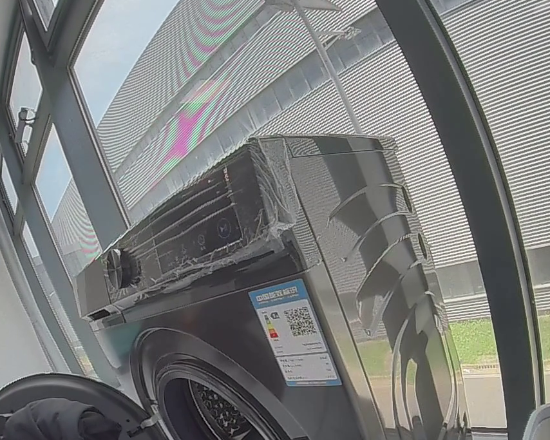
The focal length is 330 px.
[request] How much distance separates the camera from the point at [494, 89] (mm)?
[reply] 646 mm
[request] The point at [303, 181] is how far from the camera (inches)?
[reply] 13.3 in
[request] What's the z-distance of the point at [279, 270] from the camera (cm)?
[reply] 31.3 cm
